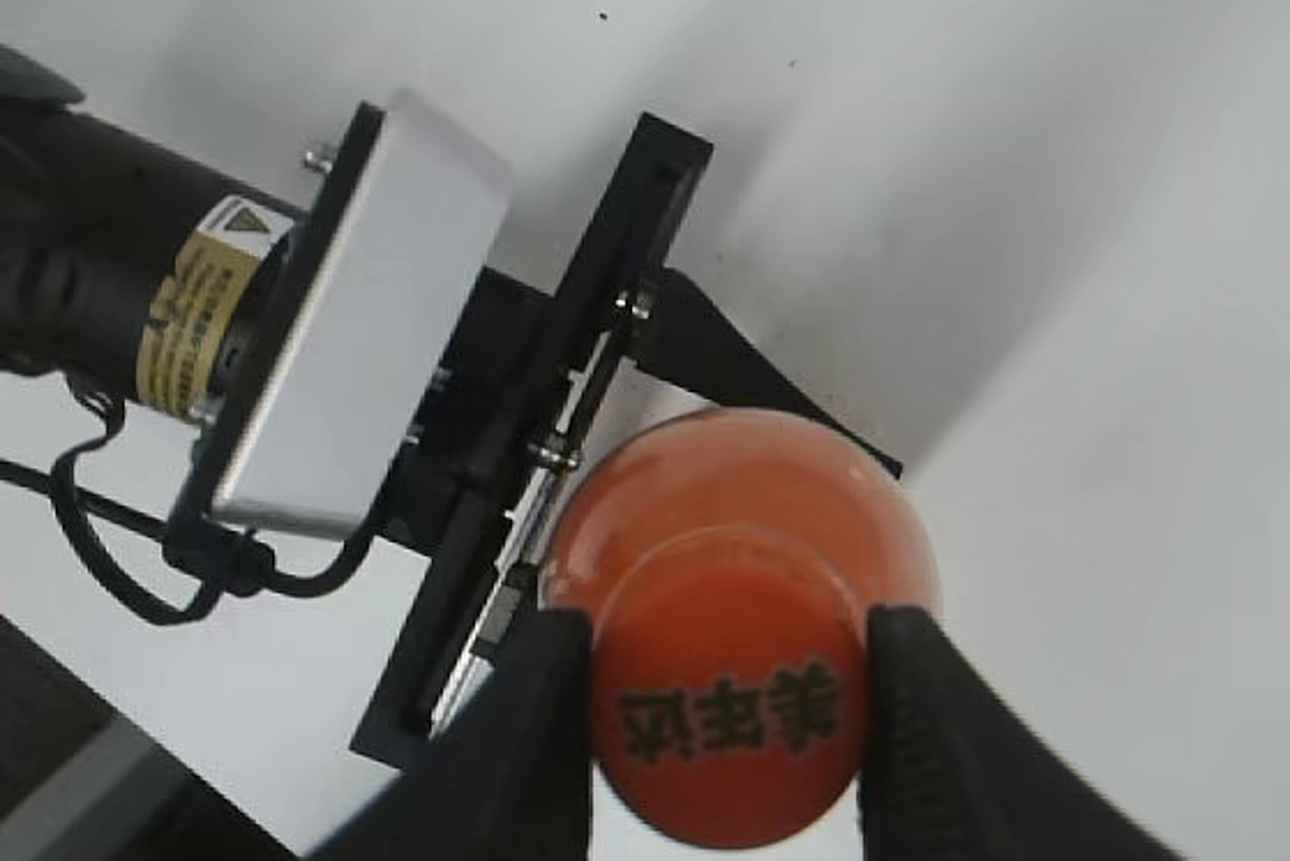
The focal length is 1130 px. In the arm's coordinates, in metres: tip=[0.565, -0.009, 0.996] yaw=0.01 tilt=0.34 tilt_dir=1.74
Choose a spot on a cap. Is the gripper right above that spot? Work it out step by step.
Cap: pixel (728, 723)
Going straight down, the gripper lands at: (733, 697)
Gap right in the picture ≈ 0.000 m
Gap up in the picture ≈ 0.000 m
Picture right, in the arm's axes = (cos(yaw), sin(yaw)) = (cos(0.01), sin(0.01)) = (1.000, 0.010)
Picture up, in the arm's axes = (-sin(yaw), cos(yaw)) = (-0.010, 1.000)
Move = gap right × picture right + gap up × picture up = 0.000 × (1.000, 0.010) + 0.000 × (-0.010, 1.000) = (0.000, 0.000) m
Goal = tip + move = (0.565, -0.009) + (0.000, 0.000) = (0.565, -0.009) m
Length of the move = √(0.000² + 0.000²) = 0.000 m
Lined up (within 0.02 m)? 0.000 < 0.02, so yes
